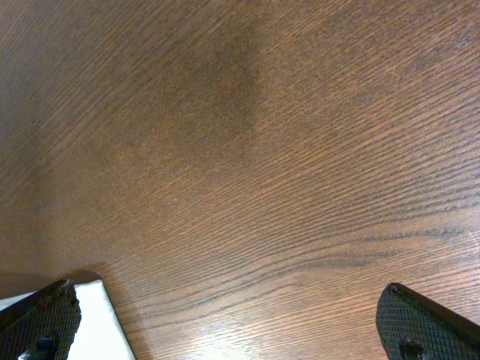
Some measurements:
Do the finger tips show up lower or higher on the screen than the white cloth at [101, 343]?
higher
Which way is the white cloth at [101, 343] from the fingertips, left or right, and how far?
0.126m left
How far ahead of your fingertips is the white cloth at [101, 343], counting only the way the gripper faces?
0.150m
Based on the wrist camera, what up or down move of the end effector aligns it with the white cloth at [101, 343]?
0.210m down
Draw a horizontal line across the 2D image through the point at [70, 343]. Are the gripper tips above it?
yes
